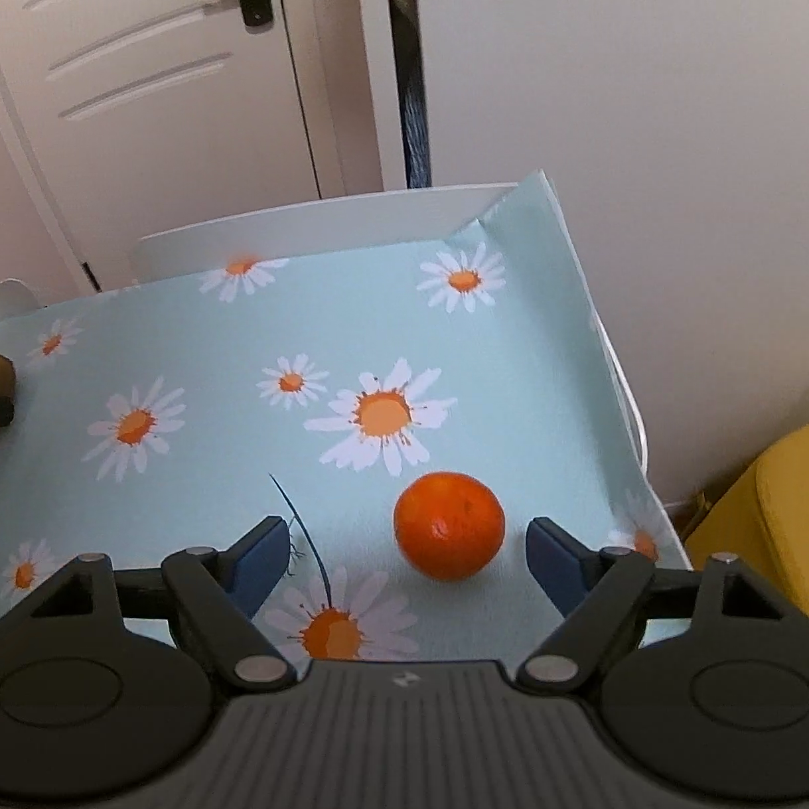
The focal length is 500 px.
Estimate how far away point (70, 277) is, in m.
1.230
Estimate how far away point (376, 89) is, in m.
0.286
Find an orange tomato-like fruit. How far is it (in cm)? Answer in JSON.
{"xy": [447, 516], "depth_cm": 16.0}
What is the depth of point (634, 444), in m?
0.161
